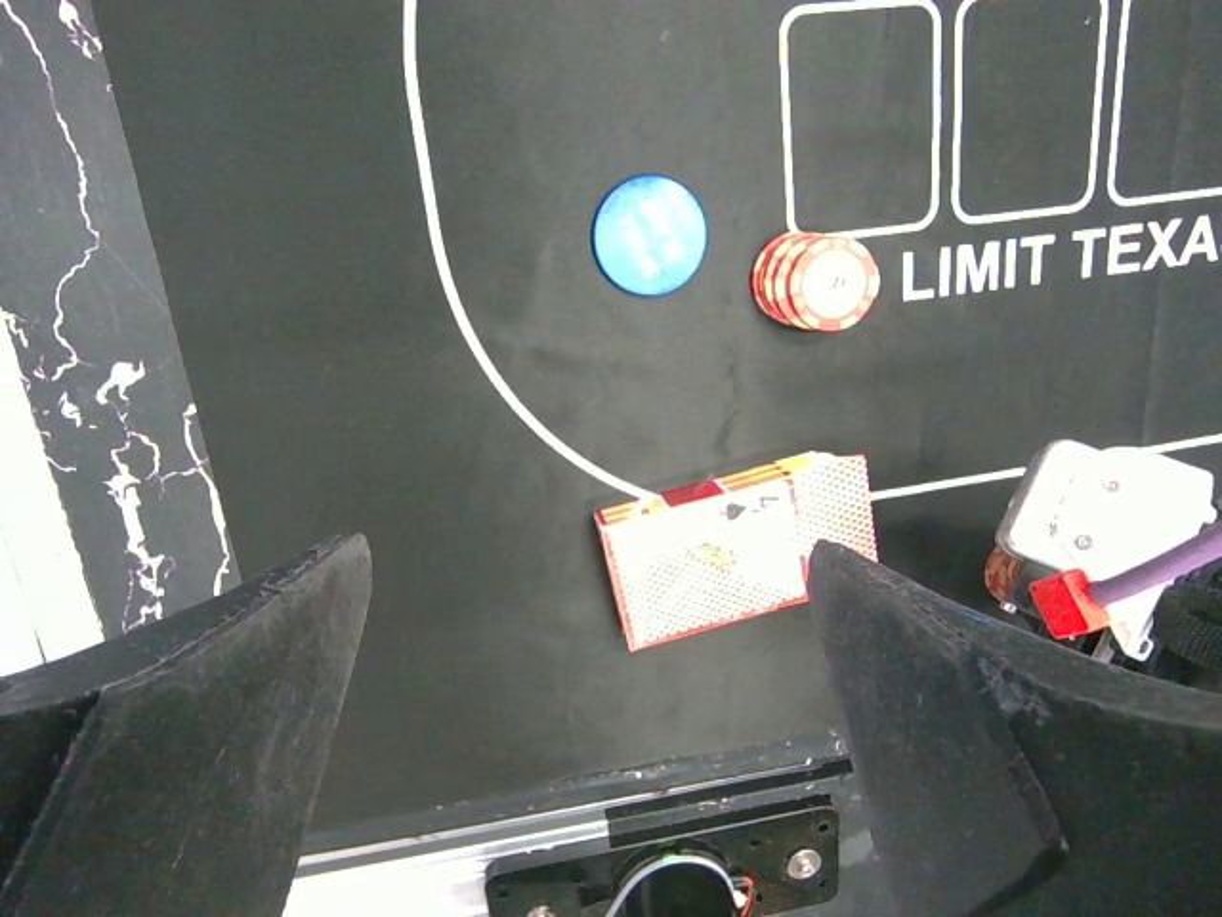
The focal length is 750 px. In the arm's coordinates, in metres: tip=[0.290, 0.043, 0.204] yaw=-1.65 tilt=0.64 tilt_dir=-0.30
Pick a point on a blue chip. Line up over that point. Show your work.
Blue chip: at (652, 230)
Going straight down, the gripper lands at: (522, 400)
Error right in the picture ≈ 0.055 m
Error up in the picture ≈ 0.073 m
Picture right, in the arm's axes = (cos(yaw), sin(yaw)) = (cos(-1.65), sin(-1.65)) = (-0.079, -0.997)
Picture up, in the arm's axes = (-sin(yaw), cos(yaw)) = (0.997, -0.079)
Move = error right * picture right + error up * picture up = 0.055 * (-0.079, -0.997) + 0.073 * (0.997, -0.079) = (0.068, -0.061) m
Goal = tip + move = (0.290, 0.043) + (0.068, -0.061) = (0.358, -0.018) m
Distance to move = sqrt(0.068^2 + (-0.061)^2) = 0.091 m
Lined up before moving (within 0.02 m)? 0.091 >= 0.02, so no
